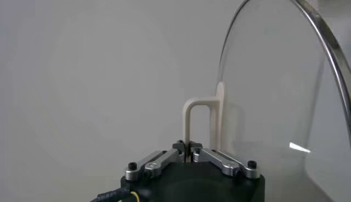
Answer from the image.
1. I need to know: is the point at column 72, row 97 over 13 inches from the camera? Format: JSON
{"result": true}
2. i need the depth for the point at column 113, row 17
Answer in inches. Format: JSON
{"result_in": 20.0}
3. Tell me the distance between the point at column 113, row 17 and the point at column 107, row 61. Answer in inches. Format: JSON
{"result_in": 5.0}
